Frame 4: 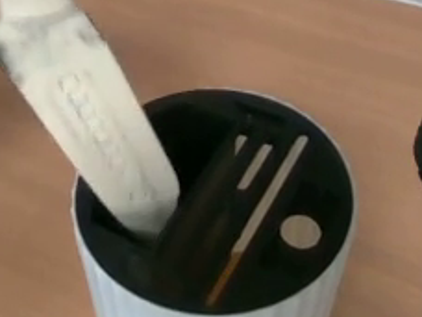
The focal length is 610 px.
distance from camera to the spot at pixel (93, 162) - 28.2 centimetres
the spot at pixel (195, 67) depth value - 69.8 centimetres
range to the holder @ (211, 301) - 29.1 centimetres
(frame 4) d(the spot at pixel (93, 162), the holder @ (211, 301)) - 8.7 centimetres
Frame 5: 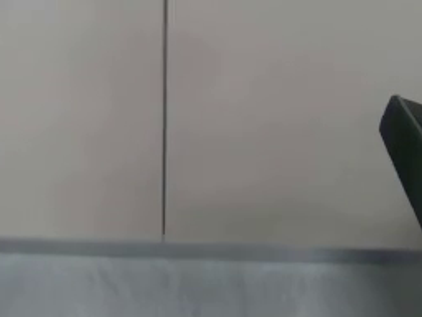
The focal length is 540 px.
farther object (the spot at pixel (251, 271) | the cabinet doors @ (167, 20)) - the spot at pixel (251, 271)
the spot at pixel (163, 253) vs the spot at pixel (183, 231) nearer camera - the spot at pixel (183, 231)
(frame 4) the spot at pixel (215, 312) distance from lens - 28.7 centimetres
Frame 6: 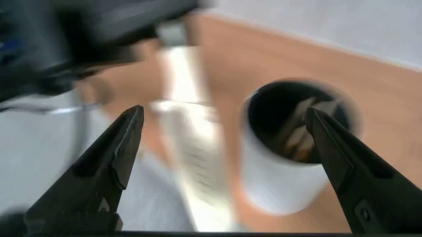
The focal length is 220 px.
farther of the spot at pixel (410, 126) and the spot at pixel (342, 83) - the spot at pixel (342, 83)
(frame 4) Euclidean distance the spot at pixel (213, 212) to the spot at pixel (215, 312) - 5.3 centimetres
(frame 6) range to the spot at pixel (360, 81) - 59.1 centimetres
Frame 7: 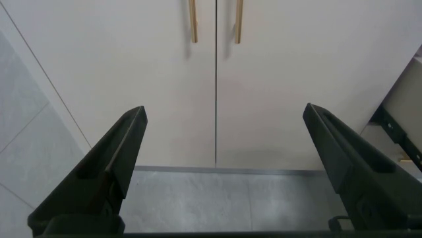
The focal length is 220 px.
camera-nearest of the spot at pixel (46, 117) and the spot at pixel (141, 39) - the spot at pixel (141, 39)
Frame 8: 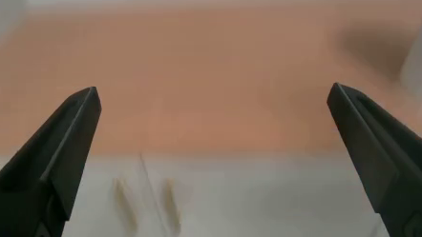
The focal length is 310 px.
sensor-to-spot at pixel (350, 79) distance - 51.2 centimetres
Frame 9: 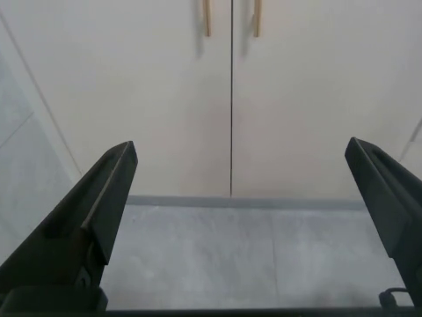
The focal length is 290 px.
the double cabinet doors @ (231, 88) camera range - 56.9 centimetres
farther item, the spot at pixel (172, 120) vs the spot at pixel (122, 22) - the spot at pixel (172, 120)
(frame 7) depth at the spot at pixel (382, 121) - 53.7 centimetres
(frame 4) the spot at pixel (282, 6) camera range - 73.5 centimetres
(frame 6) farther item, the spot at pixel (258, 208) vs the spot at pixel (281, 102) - the spot at pixel (258, 208)
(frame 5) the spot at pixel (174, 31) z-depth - 50.9 centimetres
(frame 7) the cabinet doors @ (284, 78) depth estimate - 48.0 centimetres
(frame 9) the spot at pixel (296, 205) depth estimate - 91.2 centimetres
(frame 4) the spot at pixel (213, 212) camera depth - 31.5 centimetres
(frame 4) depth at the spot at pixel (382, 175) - 58.2 centimetres
